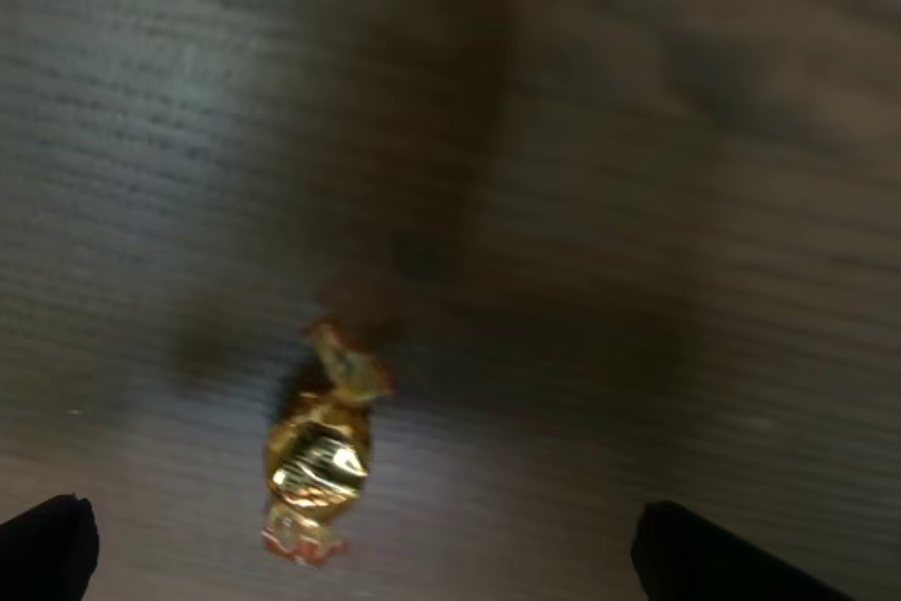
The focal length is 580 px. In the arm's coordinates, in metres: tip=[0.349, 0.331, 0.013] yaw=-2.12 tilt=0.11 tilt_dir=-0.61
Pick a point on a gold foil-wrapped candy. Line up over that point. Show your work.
Gold foil-wrapped candy: at (317, 449)
Where the gripper would land: (373, 451)
Gap right in the picture ≈ -0.010 m
Gap up in the picture ≈ 0.002 m
Picture right, in the arm's axes = (cos(yaw), sin(yaw)) = (cos(-2.12), sin(-2.12)) = (-0.522, -0.853)
Picture up, in the arm's axes = (-sin(yaw), cos(yaw)) = (0.853, -0.522)
Move = gap right × picture right + gap up × picture up = -0.010 × (-0.522, -0.853) + 0.002 × (0.853, -0.522) = (0.007, 0.007) m
Goal = tip + move = (0.349, 0.331) + (0.007, 0.007) = (0.356, 0.338) m
Length of the move = √(0.007² + 0.007²) = 0.010 m
Lined up before moving (within 0.02 m)? 0.010 < 0.02, so yes
